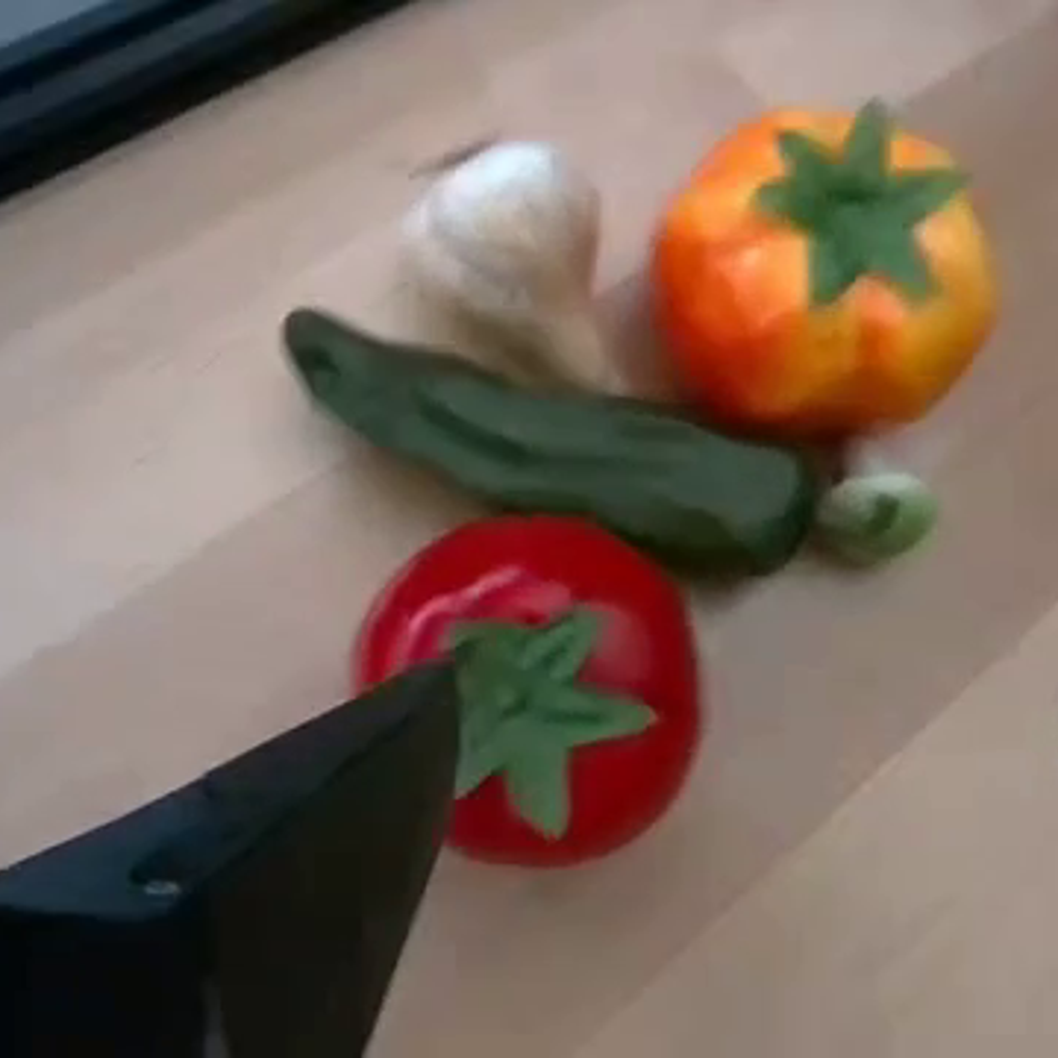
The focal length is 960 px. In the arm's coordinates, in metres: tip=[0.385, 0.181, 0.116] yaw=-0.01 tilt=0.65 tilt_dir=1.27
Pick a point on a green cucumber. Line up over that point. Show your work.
Green cucumber: at (542, 445)
Where the gripper would land: (633, 741)
Error right in the picture ≈ -0.016 m
Error up in the picture ≈ 0.065 m
Picture right, in the arm's axes = (cos(yaw), sin(yaw)) = (cos(-0.01), sin(-0.01)) = (1.000, -0.010)
Picture up, in the arm's axes = (-sin(yaw), cos(yaw)) = (0.010, 1.000)
Move = error right × picture right + error up × picture up = -0.016 × (1.000, -0.010) + 0.065 × (0.010, 1.000) = (-0.015, 0.065) m
Goal = tip + move = (0.385, 0.181) + (-0.015, 0.065) = (0.370, 0.246) m
Distance to move = √((-0.015)² + 0.065²) = 0.067 m
Lined up before moving (within 0.02 m)? 0.067 ≥ 0.02, so no
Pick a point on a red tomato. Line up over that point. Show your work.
Red tomato: at (527, 683)
Where the gripper would land: (633, 741)
Error right in the picture ≈ -0.020 m
Error up in the picture ≈ 0.010 m
Picture right, in the arm's axes = (cos(yaw), sin(yaw)) = (cos(-0.01), sin(-0.01)) = (1.000, -0.010)
Picture up, in the arm's axes = (-sin(yaw), cos(yaw)) = (0.010, 1.000)
Move = error right × picture right + error up × picture up = -0.020 × (1.000, -0.010) + 0.010 × (0.010, 1.000) = (-0.020, 0.010) m
Goal = tip + move = (0.385, 0.181) + (-0.020, 0.010) = (0.365, 0.191) m
Distance to move = √((-0.020)² + 0.010²) = 0.022 m
Lined up before moving (within 0.02 m)? 0.022 ≥ 0.02, so no
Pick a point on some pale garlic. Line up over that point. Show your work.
Pale garlic: at (504, 239)
Where the gripper would land: (633, 741)
Error right in the picture ≈ -0.027 m
Error up in the picture ≈ 0.108 m
Picture right, in the arm's axes = (cos(yaw), sin(yaw)) = (cos(-0.01), sin(-0.01)) = (1.000, -0.010)
Picture up, in the arm's axes = (-sin(yaw), cos(yaw)) = (0.010, 1.000)
Move = error right × picture right + error up × picture up = -0.027 × (1.000, -0.010) + 0.108 × (0.010, 1.000) = (-0.026, 0.108) m
Goal = tip + move = (0.385, 0.181) + (-0.026, 0.108) = (0.359, 0.289) m
Distance to move = √((-0.026)² + 0.108²) = 0.111 m
Lined up before moving (within 0.02 m)? 0.111 ≥ 0.02, so no
